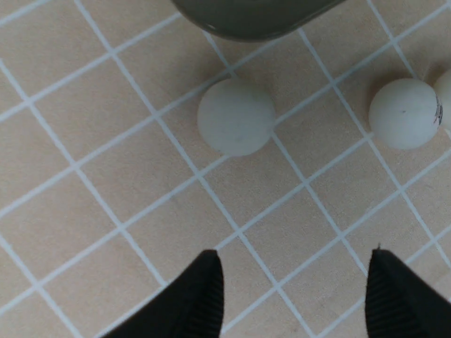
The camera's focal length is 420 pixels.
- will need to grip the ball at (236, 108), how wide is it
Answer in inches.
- 1.5 inches
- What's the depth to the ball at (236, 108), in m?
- 0.203 meters
